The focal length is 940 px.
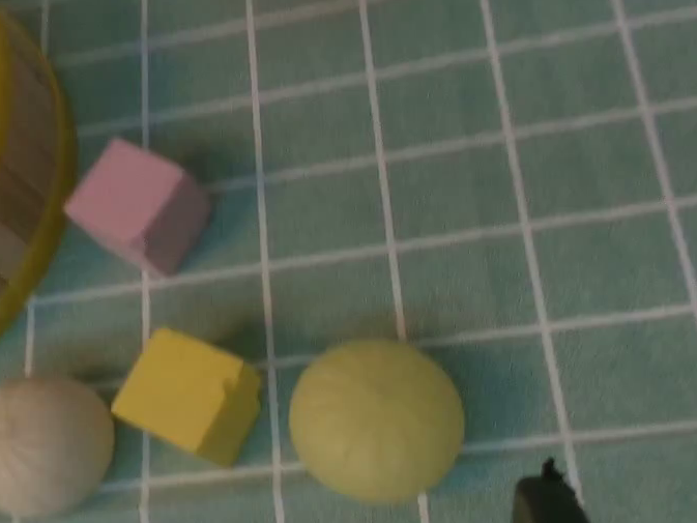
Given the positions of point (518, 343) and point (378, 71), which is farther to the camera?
point (378, 71)

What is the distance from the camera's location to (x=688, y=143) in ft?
1.12

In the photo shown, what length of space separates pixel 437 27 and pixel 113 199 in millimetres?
147

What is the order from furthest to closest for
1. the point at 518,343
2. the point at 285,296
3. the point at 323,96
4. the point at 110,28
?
the point at 110,28
the point at 323,96
the point at 285,296
the point at 518,343

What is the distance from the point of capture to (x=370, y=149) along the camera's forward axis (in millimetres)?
364

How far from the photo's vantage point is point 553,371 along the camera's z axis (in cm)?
31.3

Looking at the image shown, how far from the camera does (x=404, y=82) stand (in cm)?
37.5

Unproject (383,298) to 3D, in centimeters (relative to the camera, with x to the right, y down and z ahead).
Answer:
(1.2, 1.3, 33.6)

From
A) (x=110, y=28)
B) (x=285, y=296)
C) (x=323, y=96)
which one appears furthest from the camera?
(x=110, y=28)

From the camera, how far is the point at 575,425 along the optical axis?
0.996 ft

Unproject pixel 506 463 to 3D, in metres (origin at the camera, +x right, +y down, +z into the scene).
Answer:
(0.051, 0.065, 0.302)

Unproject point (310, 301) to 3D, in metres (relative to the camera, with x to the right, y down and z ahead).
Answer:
(-0.014, 0.015, 0.340)

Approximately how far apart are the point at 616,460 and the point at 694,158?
111 mm

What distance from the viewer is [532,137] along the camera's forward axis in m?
0.35

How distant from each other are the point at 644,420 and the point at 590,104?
0.395 ft

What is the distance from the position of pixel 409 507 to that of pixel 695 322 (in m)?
0.11

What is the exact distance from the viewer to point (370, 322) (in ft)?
1.09

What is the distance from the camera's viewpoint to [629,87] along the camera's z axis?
355 millimetres

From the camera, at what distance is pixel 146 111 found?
1.292 feet

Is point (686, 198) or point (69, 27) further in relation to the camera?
point (69, 27)

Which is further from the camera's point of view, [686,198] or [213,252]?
[213,252]

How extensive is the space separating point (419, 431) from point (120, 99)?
0.21m

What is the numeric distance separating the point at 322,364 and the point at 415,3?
16.9 centimetres
